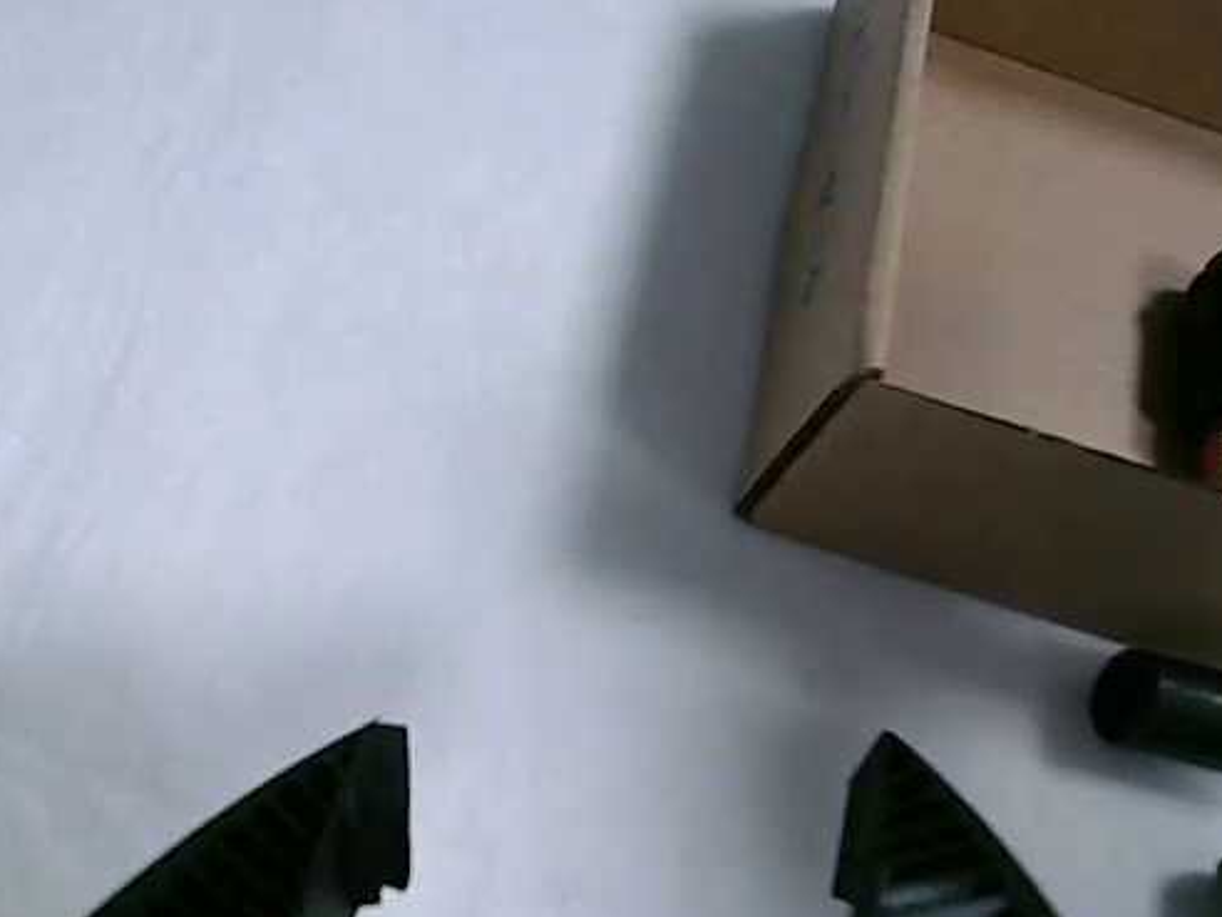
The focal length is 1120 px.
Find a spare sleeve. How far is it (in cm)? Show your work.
Pixel: (1168, 709)
Edges: (1167, 757), (1189, 665)
Span in pixels = √((1189 - 1167)² + (757 - 665)²) = 95 px
True span ≈ 1.7 cm
Depth = focal length × true span / span in pixels = 1120 × 1.7 / 95 = 20.0 cm
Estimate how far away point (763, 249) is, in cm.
26.0
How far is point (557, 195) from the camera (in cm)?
25.8
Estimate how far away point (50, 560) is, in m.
0.199
